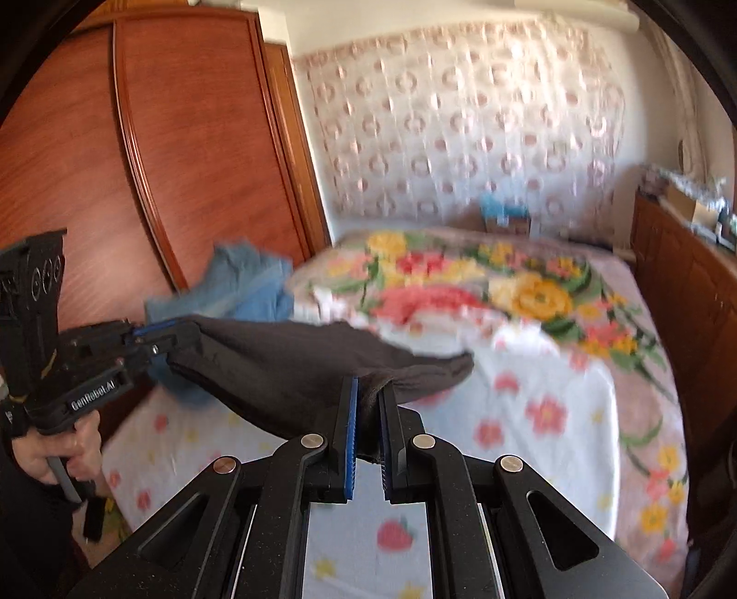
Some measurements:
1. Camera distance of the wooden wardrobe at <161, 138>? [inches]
22.6 in.
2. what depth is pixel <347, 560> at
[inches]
8.2 in.
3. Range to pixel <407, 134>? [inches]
65.1 in.
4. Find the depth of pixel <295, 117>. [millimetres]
1767 mm.
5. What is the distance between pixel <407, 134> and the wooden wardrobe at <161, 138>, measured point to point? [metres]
1.559 m.
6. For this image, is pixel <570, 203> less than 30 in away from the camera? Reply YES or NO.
NO.
